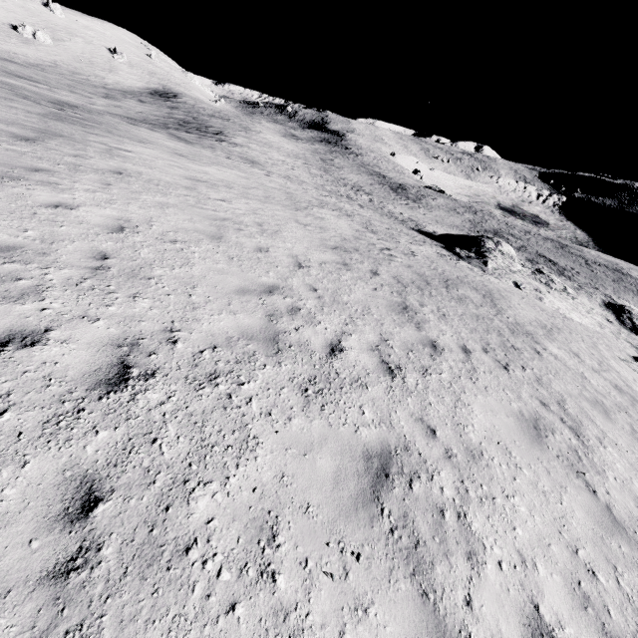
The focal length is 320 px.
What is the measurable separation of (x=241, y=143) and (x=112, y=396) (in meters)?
51.6

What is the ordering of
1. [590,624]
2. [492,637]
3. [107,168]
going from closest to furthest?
[492,637] → [590,624] → [107,168]

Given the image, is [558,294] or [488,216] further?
[488,216]

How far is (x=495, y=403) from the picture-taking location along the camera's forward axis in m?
6.32

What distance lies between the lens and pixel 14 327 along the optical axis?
11.3 ft

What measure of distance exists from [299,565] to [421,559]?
4.17ft

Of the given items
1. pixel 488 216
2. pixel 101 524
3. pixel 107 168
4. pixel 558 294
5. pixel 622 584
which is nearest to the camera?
pixel 101 524

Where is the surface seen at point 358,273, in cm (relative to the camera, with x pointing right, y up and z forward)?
(125, 144, 1016)

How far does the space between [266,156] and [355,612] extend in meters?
47.9

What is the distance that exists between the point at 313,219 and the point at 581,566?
13.8m

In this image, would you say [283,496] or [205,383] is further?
[205,383]

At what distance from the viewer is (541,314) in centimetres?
1717

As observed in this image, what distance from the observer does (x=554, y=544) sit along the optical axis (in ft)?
12.9

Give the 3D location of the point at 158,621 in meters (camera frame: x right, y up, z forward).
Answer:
(-1.03, -1.93, 2.04)

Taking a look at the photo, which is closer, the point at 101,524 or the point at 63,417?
the point at 101,524

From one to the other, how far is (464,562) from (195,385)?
342 cm

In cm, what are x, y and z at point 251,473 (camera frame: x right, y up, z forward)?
(-66, -151, 312)

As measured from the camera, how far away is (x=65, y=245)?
201 inches

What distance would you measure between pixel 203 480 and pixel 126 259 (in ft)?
13.9

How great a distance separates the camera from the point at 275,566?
2.54 metres

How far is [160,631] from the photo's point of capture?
6.59 feet

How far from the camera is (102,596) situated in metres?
2.03

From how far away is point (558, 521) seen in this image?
4.28 metres
